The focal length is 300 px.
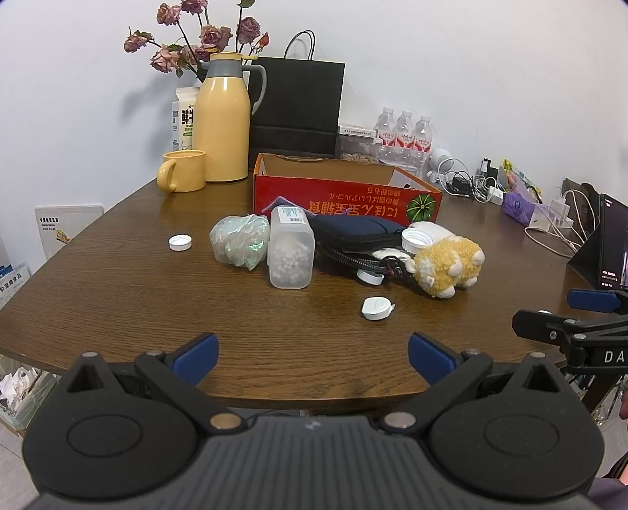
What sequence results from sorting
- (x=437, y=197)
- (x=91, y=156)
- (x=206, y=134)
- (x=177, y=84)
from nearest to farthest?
(x=437, y=197) < (x=206, y=134) < (x=177, y=84) < (x=91, y=156)

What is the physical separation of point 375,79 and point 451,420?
3.120ft

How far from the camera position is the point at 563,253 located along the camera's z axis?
528mm

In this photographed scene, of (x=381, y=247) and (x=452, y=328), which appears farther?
(x=381, y=247)

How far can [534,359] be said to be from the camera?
3.00 inches

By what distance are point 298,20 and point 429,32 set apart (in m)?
0.422

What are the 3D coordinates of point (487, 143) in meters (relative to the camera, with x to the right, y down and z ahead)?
(0.628, -0.406, 0.893)

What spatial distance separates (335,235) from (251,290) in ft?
0.332

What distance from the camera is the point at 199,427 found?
2.21 inches

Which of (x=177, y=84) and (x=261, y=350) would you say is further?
(x=177, y=84)

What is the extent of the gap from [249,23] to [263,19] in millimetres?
202

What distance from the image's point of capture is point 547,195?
3.259ft

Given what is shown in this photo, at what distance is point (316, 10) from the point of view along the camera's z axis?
676 mm

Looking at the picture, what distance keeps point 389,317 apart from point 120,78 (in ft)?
3.473

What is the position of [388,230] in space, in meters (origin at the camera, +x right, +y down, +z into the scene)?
(0.086, -0.028, 0.337)

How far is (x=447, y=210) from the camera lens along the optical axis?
26.27 inches

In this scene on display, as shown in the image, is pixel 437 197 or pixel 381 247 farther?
pixel 437 197

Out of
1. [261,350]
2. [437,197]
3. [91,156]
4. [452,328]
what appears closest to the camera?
[261,350]

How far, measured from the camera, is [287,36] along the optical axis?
0.715 metres

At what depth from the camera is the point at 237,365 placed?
0.680 feet

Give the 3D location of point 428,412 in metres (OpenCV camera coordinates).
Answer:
(0.028, 0.038, 0.061)

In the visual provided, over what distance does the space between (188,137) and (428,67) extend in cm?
76.0

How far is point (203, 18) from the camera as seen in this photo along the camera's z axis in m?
0.655
